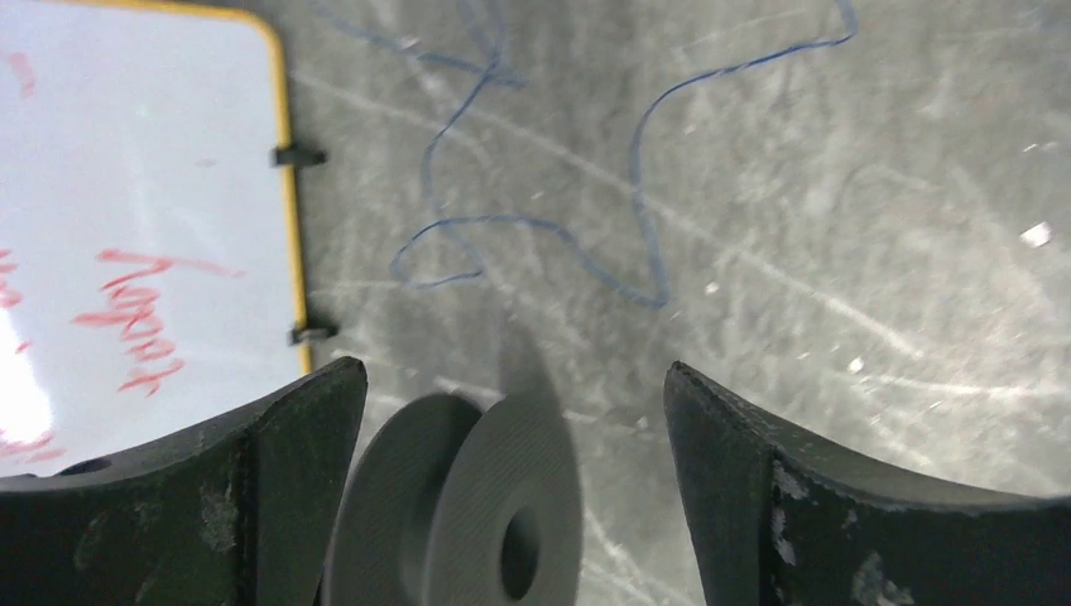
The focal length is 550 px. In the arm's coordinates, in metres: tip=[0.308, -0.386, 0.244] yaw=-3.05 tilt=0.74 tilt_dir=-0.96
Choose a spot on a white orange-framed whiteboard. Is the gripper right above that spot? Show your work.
White orange-framed whiteboard: at (154, 289)
Where the gripper would land: (672, 251)
Gap right in the picture ≈ -0.364 m
Gap up in the picture ≈ -0.040 m
Picture right, in the arm's axes = (cos(yaw), sin(yaw)) = (cos(-3.05), sin(-3.05)) = (-0.996, -0.091)
Picture up, in the arm's axes = (-sin(yaw), cos(yaw)) = (0.091, -0.996)
Move = gap right · picture right + gap up · picture up = -0.364 · (-0.996, -0.091) + (-0.040) · (0.091, -0.996) = (0.359, 0.073) m
Goal = tip + move = (0.308, -0.386) + (0.359, 0.073) = (0.667, -0.313) m
Distance to move = √(0.359² + 0.073²) = 0.366 m
Lined up (within 0.02 m)? 0.366 ≥ 0.02, so no
